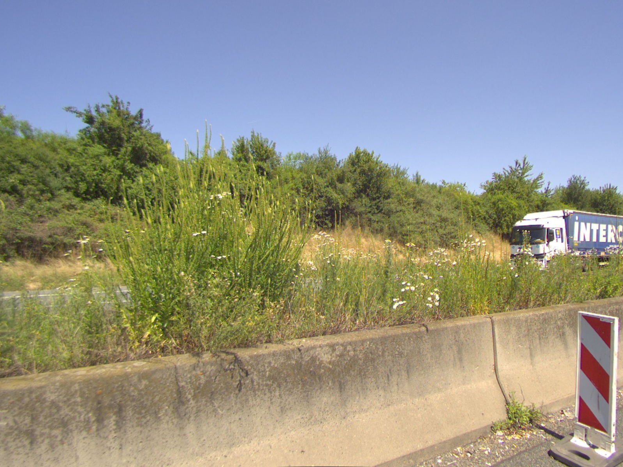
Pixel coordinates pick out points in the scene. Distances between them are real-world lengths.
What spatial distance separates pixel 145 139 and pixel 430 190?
26.9 meters

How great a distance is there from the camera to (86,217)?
21.8 meters

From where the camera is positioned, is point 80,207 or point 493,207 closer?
point 80,207

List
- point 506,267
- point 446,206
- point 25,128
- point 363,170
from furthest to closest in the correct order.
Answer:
point 446,206
point 363,170
point 25,128
point 506,267

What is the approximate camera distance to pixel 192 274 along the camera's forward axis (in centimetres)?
279

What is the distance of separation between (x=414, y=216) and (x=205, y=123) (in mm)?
31992

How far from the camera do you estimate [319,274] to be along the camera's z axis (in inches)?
140

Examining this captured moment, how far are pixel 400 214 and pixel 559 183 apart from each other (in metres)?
35.1

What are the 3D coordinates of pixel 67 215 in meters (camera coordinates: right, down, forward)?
(-13.10, -0.94, 21.18)

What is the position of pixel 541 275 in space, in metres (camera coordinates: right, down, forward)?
(2.56, 0.45, 4.16)

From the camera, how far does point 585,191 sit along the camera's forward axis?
52.4 meters

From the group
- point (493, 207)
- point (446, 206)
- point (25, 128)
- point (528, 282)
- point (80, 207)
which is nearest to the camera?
point (528, 282)

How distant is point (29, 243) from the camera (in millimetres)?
20003

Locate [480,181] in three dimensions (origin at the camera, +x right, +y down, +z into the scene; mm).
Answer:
(20891, -6176, 46430)

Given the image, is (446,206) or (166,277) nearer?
(166,277)

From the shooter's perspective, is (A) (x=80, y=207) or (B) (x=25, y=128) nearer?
(A) (x=80, y=207)

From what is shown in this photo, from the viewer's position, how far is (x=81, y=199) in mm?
23584

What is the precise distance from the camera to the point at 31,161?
74.6 feet

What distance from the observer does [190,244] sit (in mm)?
2663

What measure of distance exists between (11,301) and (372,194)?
27.8 metres

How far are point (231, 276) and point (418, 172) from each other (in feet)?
145

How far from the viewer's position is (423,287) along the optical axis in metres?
4.04

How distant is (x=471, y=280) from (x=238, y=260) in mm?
2598
